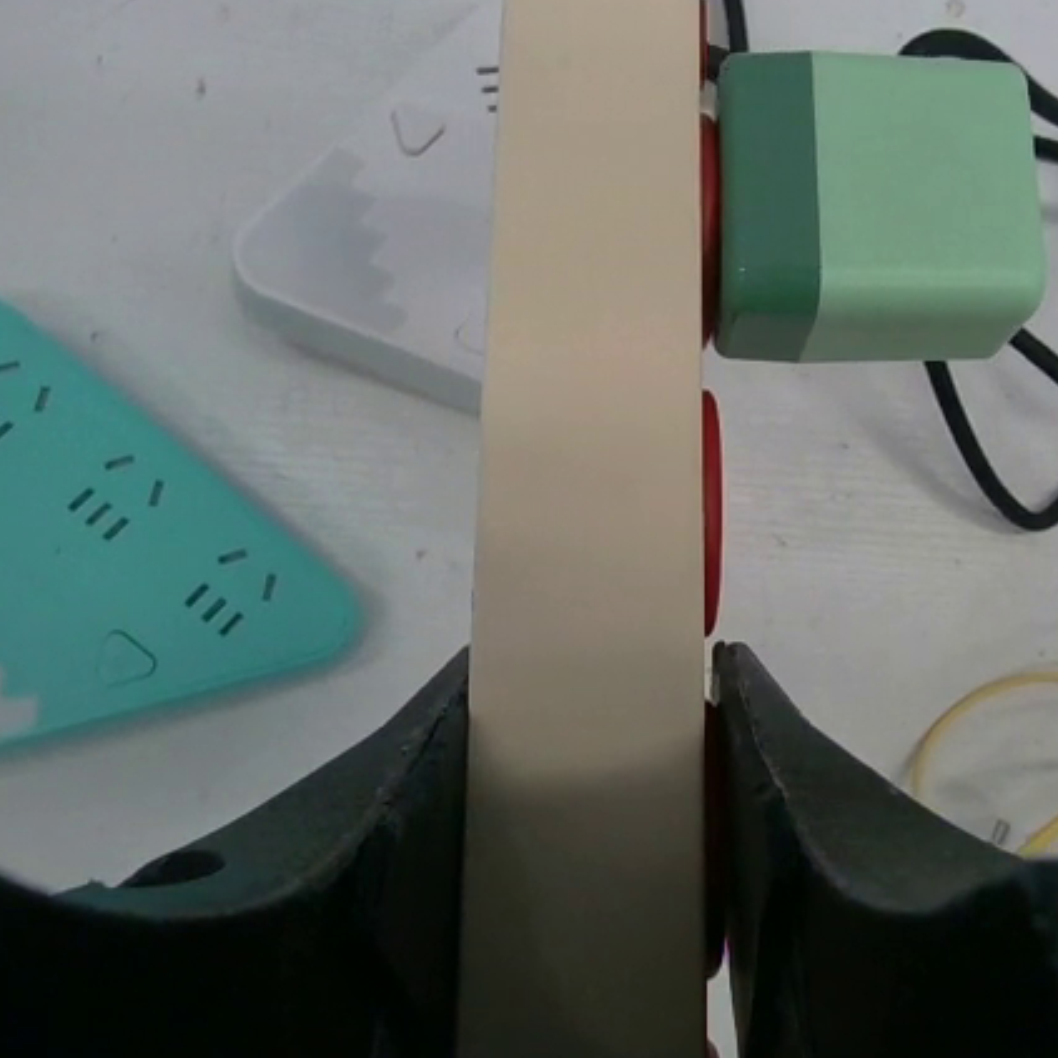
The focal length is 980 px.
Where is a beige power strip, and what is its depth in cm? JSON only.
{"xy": [580, 936], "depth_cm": 10.8}
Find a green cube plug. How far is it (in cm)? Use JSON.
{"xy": [881, 186], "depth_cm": 13.3}
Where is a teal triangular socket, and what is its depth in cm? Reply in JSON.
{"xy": [61, 575], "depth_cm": 26.3}
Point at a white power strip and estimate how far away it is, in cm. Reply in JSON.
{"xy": [362, 261], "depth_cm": 27.8}
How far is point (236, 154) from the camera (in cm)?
31.9
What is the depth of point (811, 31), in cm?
35.3
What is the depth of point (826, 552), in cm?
33.5
